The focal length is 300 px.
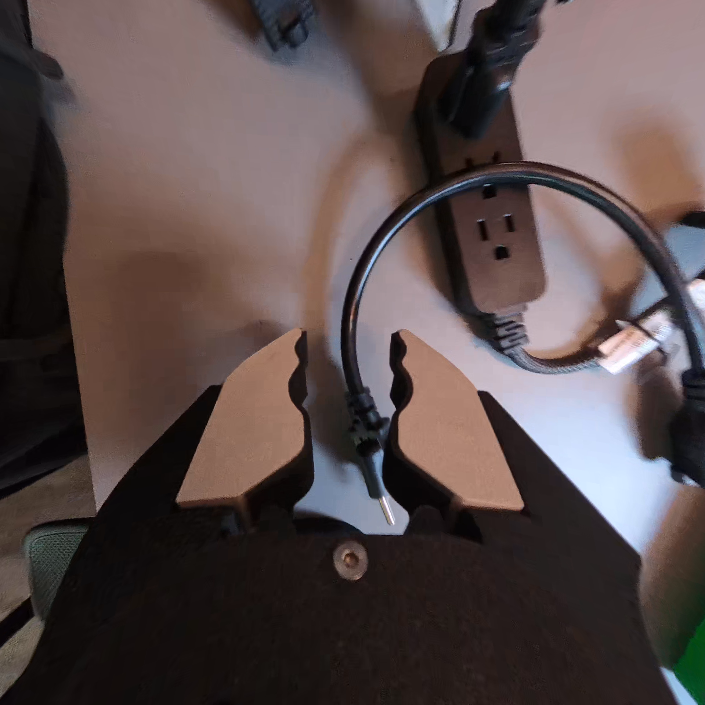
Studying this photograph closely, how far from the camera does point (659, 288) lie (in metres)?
0.168

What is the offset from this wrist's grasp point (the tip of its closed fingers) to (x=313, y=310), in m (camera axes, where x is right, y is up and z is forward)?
(-0.022, 0.016, 0.025)

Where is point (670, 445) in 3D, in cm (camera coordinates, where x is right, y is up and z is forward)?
(19.1, -5.6, 17.7)

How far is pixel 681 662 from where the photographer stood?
188mm

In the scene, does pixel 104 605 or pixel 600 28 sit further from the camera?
pixel 600 28

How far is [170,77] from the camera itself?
6.12 inches

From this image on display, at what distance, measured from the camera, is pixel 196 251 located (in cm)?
16.5

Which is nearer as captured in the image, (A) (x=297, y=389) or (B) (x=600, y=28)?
(A) (x=297, y=389)

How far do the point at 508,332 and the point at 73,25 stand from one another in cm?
27.3

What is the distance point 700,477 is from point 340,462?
0.192 metres

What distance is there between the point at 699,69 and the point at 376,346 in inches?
8.80

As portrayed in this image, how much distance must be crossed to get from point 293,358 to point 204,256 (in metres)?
0.102

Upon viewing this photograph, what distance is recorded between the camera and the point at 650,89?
0.157 metres

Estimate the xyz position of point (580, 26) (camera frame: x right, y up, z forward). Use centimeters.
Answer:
(11.9, 17.0, 15.4)

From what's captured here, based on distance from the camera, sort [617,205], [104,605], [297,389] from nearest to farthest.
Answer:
[104,605], [297,389], [617,205]

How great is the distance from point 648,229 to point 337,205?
14.7 cm

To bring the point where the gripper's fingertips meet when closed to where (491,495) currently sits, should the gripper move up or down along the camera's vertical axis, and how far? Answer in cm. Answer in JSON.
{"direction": "down", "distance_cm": 3.9}

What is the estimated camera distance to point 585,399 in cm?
17.4

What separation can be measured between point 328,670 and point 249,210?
18.1 cm

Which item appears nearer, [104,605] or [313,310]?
[104,605]

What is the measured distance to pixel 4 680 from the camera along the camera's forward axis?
103.9 cm

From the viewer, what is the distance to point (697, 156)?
160mm

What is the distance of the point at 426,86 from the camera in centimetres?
13.5

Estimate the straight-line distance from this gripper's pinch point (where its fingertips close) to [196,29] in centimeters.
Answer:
17.8

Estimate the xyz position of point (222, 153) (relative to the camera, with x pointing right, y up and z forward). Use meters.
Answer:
(-0.070, 0.107, 0.160)

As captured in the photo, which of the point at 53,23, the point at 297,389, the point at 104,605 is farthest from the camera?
the point at 53,23

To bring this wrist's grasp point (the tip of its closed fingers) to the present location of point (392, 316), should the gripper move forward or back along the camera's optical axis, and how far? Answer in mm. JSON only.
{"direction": "forward", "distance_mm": 25}
